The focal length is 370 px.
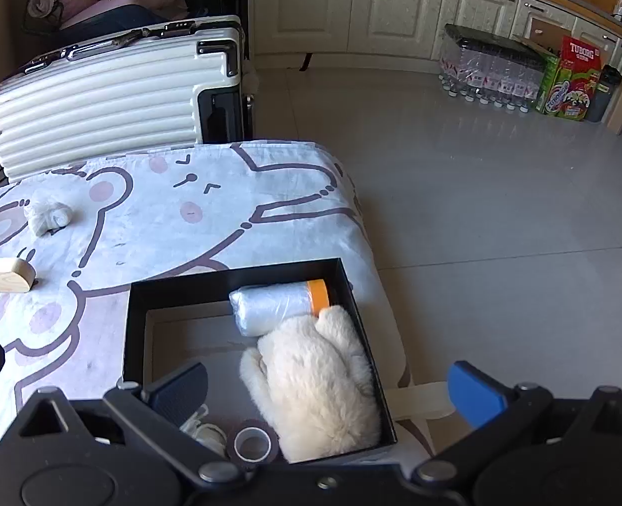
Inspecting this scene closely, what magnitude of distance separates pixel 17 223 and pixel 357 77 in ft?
3.886

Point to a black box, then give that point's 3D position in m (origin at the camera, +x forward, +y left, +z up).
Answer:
[133, 325], at (0.294, 0.155, -0.061)

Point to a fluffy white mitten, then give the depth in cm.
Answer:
(313, 375), 25.9 cm

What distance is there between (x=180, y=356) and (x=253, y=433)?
11.0 centimetres

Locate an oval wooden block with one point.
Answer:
(9, 274)

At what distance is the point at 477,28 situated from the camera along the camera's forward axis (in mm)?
1203

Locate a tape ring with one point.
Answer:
(250, 443)

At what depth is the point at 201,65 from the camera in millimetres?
491

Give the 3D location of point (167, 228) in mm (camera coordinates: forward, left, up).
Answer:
(460, 187, 34)

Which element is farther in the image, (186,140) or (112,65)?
(186,140)

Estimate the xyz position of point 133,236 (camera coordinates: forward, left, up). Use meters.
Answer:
(0.449, 0.232, 0.023)

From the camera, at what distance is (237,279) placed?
33.8 centimetres

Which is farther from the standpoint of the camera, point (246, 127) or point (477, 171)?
point (477, 171)

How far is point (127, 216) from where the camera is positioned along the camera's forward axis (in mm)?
474

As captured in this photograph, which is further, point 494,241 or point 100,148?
point 494,241

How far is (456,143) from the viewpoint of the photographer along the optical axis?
0.987 meters

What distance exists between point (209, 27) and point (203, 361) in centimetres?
52.0

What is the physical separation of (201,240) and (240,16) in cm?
107.3

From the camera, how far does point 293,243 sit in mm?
446

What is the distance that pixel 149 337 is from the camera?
33.4 centimetres

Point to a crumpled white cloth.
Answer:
[47, 215]

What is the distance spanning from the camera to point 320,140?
0.950m
